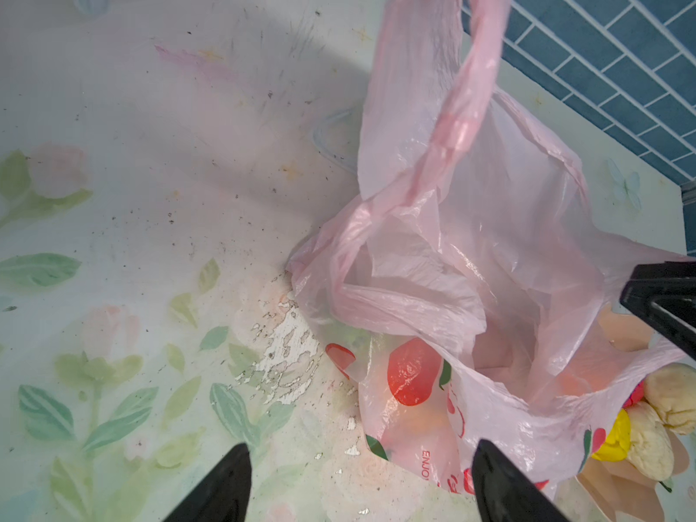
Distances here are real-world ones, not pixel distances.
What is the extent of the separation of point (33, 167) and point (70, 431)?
198mm

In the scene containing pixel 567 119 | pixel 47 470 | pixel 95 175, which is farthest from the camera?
pixel 567 119

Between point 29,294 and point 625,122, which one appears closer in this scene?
point 29,294

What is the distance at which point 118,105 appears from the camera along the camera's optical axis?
28.6 cm

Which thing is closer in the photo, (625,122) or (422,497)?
(422,497)

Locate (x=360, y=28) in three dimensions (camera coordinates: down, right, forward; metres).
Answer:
(-0.285, 0.018, 0.408)

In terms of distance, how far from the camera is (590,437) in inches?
7.82

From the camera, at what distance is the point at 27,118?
0.856 feet

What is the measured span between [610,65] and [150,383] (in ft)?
2.544

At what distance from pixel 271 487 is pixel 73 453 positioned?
6.02 inches

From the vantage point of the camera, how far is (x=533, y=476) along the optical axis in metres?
0.173

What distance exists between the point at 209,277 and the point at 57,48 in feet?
0.738

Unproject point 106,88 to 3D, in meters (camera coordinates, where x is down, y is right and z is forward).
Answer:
(-0.145, -0.217, 0.287)

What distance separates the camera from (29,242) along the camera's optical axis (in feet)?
0.791

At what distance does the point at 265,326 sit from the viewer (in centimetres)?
28.4

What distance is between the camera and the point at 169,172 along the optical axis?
0.942 feet

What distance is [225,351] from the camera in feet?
0.880
